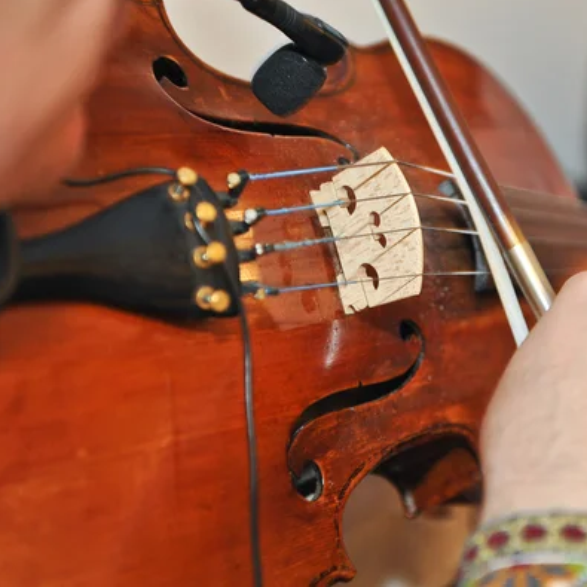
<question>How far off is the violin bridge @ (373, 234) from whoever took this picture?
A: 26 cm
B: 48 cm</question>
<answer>A</answer>
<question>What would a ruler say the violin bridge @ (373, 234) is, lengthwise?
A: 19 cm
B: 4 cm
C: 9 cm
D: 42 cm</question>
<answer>B</answer>
